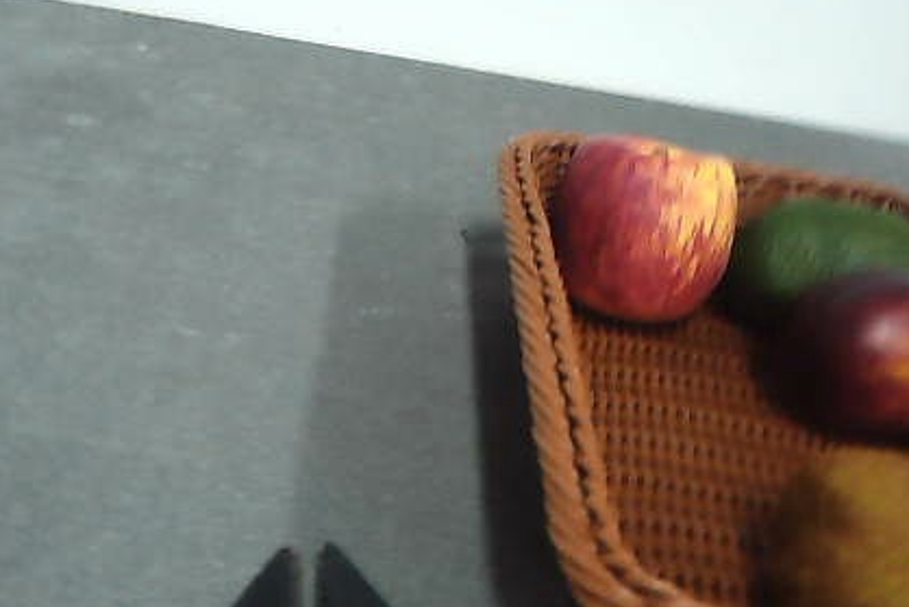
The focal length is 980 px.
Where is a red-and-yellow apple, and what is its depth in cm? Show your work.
Pixel: (644, 227)
Opposite edges: (620, 317), (659, 141)
Apparent size = sqrt((659 - 620)^2 + (317 - 141)^2) = 180 px
Actual size: about 6.9 cm
Depth = focal length * actual size / apparent size = 980 * 6.9 / 180 = 37.6 cm
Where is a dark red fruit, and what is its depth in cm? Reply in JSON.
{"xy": [892, 355], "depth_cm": 32.8}
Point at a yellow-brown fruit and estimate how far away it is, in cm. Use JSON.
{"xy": [883, 558], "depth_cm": 24.4}
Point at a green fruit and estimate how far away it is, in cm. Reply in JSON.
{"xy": [829, 244], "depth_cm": 38.1}
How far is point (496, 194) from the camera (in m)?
0.526
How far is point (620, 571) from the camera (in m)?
0.211
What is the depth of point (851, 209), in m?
0.394
